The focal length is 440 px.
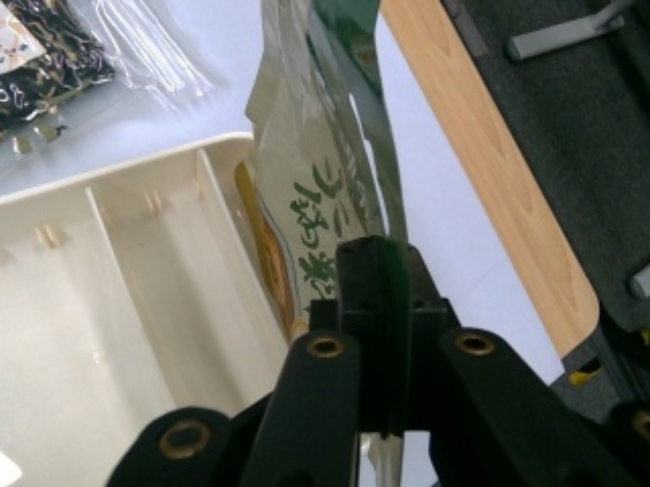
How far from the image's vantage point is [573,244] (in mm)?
1219

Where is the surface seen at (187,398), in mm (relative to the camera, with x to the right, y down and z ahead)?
(-69, 79, 225)

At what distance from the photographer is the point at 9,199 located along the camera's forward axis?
0.17 meters

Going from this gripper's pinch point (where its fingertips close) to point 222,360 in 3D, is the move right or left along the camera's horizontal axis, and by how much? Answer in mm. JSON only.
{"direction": "left", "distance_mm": 66}

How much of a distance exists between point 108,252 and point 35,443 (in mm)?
92

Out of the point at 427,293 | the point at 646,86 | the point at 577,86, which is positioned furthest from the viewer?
the point at 646,86

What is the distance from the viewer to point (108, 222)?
0.23 m

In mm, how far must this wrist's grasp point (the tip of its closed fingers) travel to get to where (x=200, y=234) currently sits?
154

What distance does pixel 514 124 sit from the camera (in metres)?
1.23

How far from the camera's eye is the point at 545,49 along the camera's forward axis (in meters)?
1.27

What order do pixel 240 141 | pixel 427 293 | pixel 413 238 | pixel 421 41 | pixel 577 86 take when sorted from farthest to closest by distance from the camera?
1. pixel 577 86
2. pixel 421 41
3. pixel 413 238
4. pixel 240 141
5. pixel 427 293

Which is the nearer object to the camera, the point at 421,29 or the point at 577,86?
the point at 421,29

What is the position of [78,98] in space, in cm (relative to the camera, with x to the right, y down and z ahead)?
(-12.6, -7.4, 22.8)

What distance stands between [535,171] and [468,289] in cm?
107.3

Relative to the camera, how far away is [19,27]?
22.2 centimetres

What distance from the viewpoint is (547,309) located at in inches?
13.15

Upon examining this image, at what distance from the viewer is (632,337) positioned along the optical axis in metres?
1.17

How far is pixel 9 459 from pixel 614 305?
1.41m

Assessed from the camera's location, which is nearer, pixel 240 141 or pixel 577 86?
pixel 240 141

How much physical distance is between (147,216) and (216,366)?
87 mm

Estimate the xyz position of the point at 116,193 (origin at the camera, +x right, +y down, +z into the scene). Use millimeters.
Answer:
(-98, -23, 210)

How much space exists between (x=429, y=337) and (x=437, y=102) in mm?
296

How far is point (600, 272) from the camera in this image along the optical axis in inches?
48.43

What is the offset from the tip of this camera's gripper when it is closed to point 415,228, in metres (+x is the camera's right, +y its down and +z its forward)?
(0.048, -0.017, 0.178)

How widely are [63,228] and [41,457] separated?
0.11 m

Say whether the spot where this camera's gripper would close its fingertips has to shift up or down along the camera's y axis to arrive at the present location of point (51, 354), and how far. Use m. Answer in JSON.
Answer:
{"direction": "down", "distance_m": 0.046}

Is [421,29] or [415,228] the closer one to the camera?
[415,228]
